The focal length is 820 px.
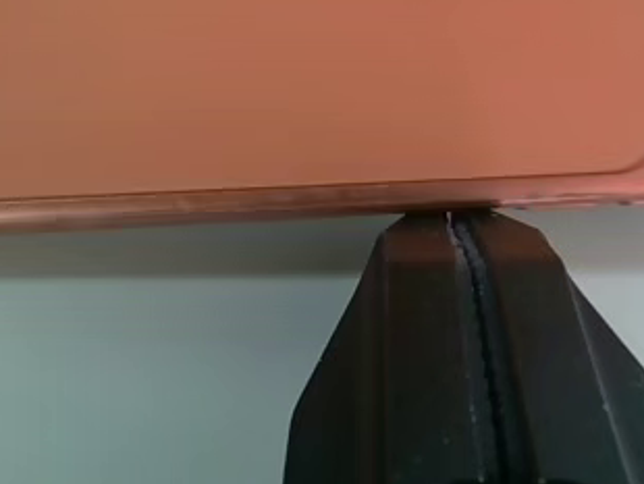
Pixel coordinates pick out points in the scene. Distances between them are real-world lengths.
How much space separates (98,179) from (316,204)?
0.89 inches

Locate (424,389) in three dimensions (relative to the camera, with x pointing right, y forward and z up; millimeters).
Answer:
(8, 64, -11)

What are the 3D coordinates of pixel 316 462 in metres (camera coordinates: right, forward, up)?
(0.000, 0.063, -0.016)

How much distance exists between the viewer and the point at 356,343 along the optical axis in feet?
0.230

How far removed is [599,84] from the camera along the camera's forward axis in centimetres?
9.2

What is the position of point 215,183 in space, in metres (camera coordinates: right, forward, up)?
(-0.011, 0.086, 0.006)

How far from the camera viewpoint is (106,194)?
85mm

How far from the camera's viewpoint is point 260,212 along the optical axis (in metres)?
0.088

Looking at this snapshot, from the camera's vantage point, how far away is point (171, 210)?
8.7 centimetres

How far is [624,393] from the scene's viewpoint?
65 mm

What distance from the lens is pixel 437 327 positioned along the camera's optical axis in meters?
0.068

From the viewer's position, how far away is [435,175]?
88 millimetres

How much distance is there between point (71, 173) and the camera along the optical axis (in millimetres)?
85

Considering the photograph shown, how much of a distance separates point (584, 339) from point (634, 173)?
0.110ft

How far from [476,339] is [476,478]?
0.014 meters
